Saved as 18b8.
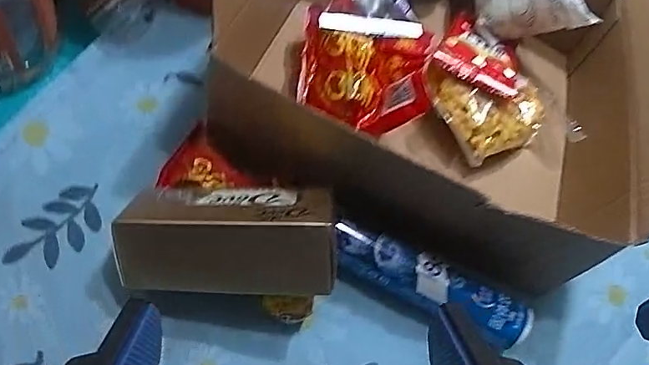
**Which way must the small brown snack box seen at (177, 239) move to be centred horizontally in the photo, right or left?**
right

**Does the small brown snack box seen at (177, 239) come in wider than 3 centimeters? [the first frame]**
Yes.

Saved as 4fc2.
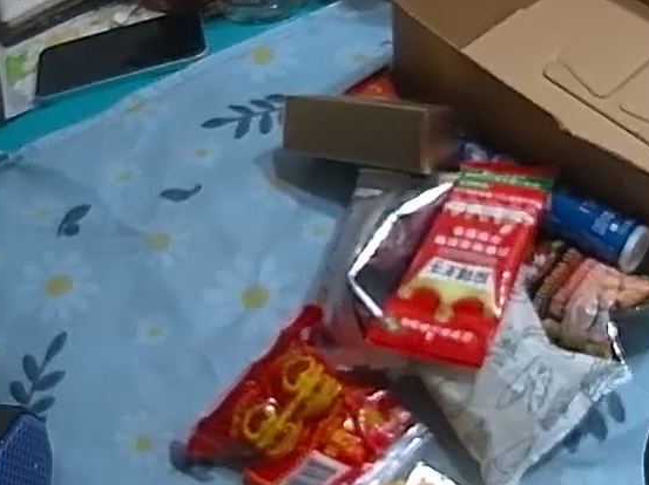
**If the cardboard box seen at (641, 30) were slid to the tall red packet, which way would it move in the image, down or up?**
down

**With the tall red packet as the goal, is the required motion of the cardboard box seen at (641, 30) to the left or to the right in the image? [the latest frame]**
left

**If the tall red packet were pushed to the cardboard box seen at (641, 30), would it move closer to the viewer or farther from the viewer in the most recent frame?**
farther

